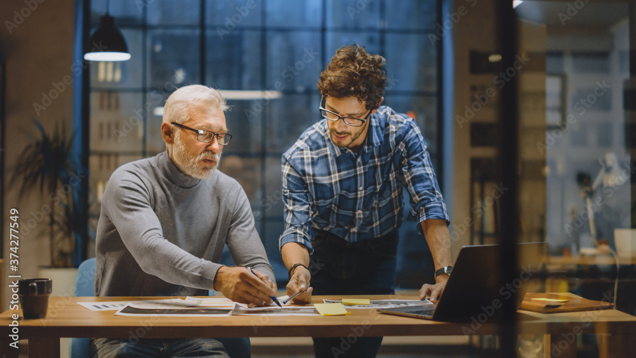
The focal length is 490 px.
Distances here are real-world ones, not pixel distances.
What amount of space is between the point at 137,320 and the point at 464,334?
826 millimetres

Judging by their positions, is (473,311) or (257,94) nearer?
(473,311)

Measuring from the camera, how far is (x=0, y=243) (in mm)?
3904

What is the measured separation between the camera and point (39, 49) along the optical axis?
388 cm

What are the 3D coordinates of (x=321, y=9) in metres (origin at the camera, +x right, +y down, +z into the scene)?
(0.03, -1.39, 4.03)

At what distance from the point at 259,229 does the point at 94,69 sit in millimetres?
1852

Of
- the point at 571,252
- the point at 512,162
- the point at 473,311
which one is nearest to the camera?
the point at 512,162

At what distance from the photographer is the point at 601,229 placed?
430 centimetres

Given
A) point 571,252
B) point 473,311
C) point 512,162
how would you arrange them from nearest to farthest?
point 512,162 < point 473,311 < point 571,252

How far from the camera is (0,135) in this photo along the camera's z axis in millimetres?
3854

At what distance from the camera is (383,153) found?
2.05m

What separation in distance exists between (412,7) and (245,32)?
1423 millimetres

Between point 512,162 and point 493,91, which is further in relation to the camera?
point 493,91

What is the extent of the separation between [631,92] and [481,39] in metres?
2.45

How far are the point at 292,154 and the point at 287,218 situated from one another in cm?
28

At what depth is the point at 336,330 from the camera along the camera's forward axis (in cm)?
120

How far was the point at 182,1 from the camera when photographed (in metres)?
3.97

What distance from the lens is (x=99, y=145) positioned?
12.8 ft

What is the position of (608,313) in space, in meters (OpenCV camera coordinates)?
(0.80, 0.37, 1.35)

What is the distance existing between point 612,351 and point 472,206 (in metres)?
2.94

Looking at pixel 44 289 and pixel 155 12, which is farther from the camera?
pixel 155 12

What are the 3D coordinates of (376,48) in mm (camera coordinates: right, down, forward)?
(490, -1092, 4074)

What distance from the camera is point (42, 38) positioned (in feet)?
12.8
